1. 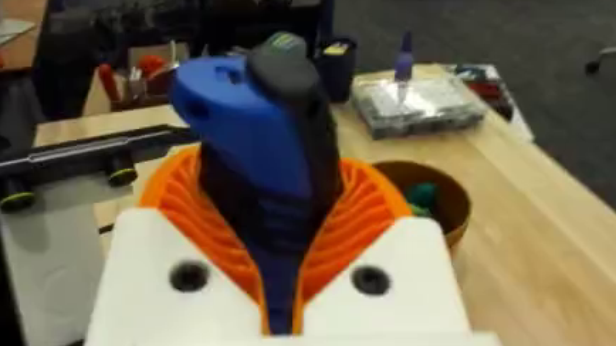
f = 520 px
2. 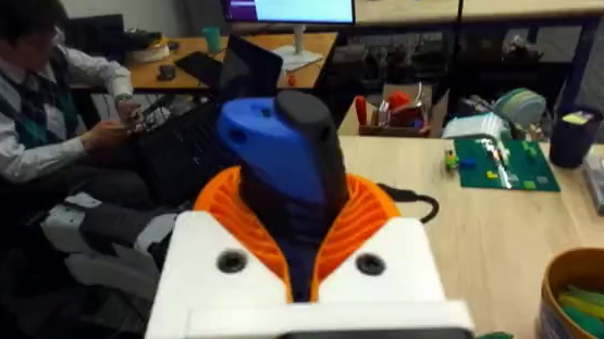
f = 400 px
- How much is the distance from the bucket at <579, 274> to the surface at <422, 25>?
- Approx. 146 cm
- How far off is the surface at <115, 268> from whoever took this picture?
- Approx. 47 cm
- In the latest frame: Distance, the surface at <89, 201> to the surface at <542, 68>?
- Approx. 179 cm
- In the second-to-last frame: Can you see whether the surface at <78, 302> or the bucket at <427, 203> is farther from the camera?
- The bucket at <427, 203>
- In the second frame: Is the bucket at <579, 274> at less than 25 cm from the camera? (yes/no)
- No
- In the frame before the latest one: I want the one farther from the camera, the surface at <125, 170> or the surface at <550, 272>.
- The surface at <550, 272>
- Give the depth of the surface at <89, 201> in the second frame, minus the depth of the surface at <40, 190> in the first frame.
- 18 cm
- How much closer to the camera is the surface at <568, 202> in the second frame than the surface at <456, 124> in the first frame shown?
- 18 cm
